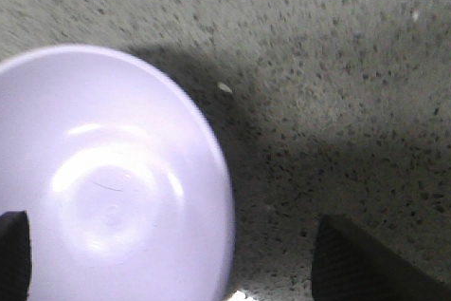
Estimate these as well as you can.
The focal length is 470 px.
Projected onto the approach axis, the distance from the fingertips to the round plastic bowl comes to 0.09 metres.
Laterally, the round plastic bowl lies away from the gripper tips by 0.04 metres left.
